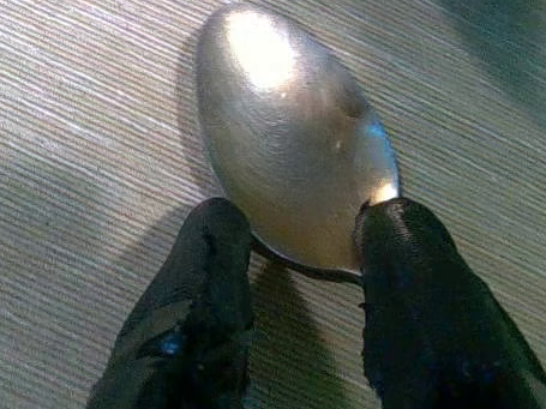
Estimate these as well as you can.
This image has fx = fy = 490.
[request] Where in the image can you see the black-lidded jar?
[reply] black-lidded jar not visible
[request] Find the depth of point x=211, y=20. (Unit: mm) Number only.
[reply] 112
